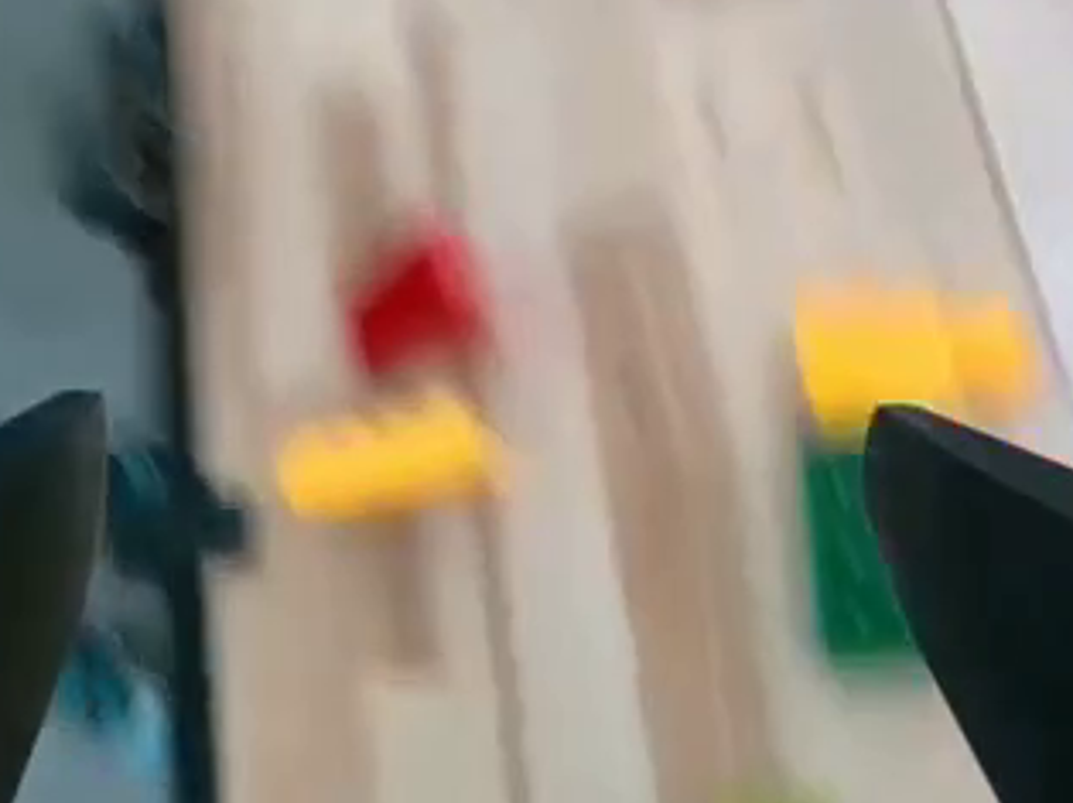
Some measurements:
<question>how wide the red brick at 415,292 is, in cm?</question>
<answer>4.7 centimetres</answer>
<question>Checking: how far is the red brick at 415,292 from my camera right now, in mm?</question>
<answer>374 millimetres</answer>
